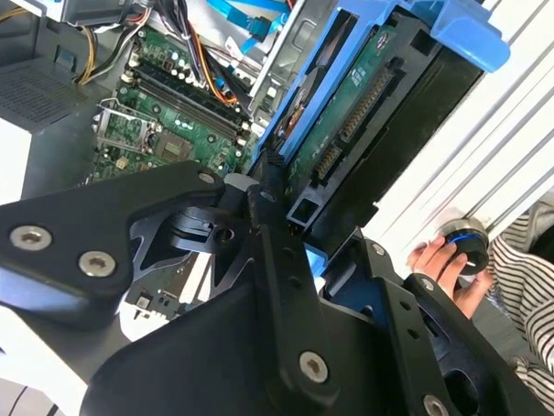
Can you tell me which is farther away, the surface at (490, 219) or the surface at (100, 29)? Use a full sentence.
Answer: Comparing the surface at (100, 29) and the surface at (490, 219), the more distant object is the surface at (490, 219).
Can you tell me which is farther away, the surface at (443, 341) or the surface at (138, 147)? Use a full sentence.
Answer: Comparing the surface at (138, 147) and the surface at (443, 341), the more distant object is the surface at (138, 147).
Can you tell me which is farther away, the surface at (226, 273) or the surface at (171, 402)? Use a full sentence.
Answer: Comparing the surface at (171, 402) and the surface at (226, 273), the more distant object is the surface at (226, 273).
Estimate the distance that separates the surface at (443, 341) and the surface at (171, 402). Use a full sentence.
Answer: Between the surface at (443, 341) and the surface at (171, 402), the distance is 8.1 centimeters.
